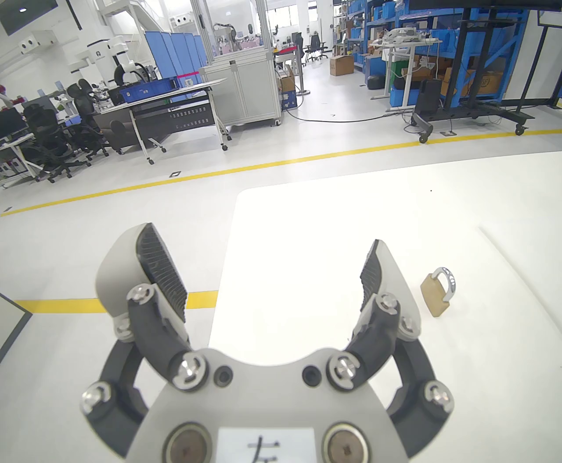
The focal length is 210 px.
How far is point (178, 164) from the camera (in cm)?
266.8
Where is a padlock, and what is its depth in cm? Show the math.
Pixel: (434, 295)
Endpoints: (431, 273), (448, 307)
Size in pixels = √((448 − 431)² + (307 − 273)²) = 38 px
Actual size ≈ 4.3 cm
Distance from the camera = focal length × actual size ÷ size in pixels = 210 × 4.3 ÷ 38 = 23.8 cm
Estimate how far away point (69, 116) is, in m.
3.400
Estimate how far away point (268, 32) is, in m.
2.378
